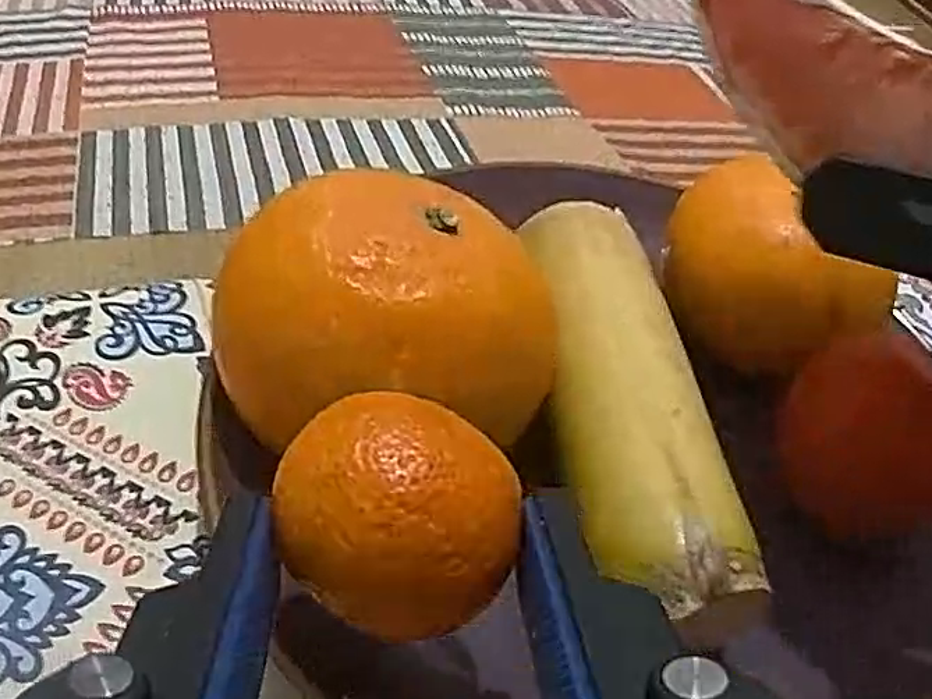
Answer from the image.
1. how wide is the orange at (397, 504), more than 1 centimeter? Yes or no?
yes
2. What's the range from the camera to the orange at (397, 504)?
In this image, the depth of the orange at (397, 504) is roughly 10.7 centimeters.
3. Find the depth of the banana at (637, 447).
The z-distance from the camera to the banana at (637, 447) is 14.9 centimeters.
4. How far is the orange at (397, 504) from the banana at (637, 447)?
The orange at (397, 504) and the banana at (637, 447) are 6.0 centimeters apart.
